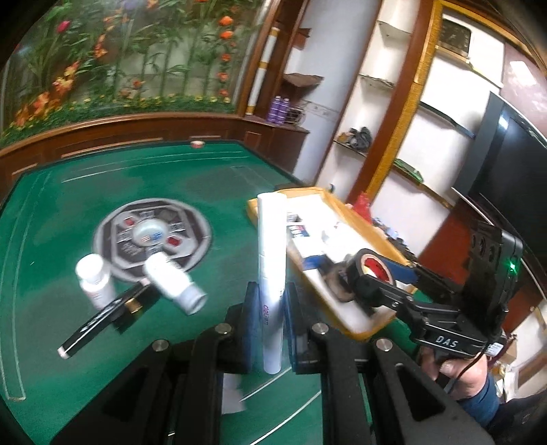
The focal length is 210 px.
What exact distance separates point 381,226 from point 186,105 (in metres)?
1.379

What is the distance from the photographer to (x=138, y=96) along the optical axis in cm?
77.5

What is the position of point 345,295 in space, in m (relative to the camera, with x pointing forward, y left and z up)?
(0.233, -0.088, -0.076)

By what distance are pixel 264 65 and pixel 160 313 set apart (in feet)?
5.117

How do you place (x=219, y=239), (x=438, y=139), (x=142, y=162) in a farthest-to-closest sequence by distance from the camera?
1. (x=438, y=139)
2. (x=142, y=162)
3. (x=219, y=239)

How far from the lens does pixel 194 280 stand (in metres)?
0.231

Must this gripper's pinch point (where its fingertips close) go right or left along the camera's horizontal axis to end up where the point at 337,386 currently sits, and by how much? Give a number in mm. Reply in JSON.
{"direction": "right", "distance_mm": 19}

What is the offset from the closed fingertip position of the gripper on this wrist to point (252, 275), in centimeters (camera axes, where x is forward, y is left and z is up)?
(13.4, 2.4, -2.1)

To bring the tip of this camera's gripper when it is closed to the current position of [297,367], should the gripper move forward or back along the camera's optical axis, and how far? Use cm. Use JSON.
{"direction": "back", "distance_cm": 6.5}

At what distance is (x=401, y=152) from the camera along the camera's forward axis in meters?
1.005

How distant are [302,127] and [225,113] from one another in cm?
63.9

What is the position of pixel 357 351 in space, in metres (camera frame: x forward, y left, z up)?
(0.067, -0.033, -0.046)

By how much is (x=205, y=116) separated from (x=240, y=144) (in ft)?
2.029

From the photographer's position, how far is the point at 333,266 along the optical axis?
257 millimetres

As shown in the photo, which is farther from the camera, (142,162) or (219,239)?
(142,162)

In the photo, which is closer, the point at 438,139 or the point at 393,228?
the point at 438,139

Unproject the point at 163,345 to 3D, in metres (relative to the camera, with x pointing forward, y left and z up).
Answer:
(0.064, 0.041, -0.043)

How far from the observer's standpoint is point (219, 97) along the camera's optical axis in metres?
1.098

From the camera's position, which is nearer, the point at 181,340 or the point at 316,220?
the point at 181,340

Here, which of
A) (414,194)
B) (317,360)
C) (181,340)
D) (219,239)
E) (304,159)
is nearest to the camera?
(317,360)

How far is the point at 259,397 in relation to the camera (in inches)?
5.80

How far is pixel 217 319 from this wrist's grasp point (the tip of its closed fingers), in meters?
0.108

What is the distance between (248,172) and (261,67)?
1156 mm

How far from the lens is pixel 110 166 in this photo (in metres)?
0.363

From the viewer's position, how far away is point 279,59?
43.08 inches

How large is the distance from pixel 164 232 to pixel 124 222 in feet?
0.224

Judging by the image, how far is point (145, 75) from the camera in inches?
28.38
